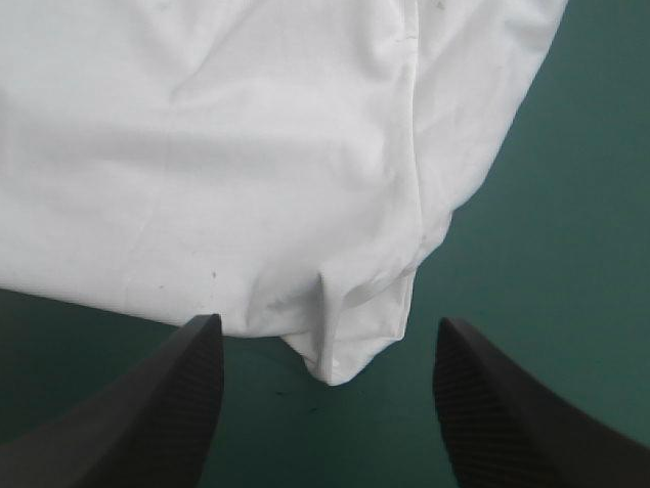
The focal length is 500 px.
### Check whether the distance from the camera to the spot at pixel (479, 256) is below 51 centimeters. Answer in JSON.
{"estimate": true}

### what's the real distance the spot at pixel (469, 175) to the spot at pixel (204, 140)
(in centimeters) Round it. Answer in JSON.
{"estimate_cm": 14}

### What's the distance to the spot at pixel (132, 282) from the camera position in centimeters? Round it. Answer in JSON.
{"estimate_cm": 26}

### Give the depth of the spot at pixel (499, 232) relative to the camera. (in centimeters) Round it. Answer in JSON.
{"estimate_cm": 27}

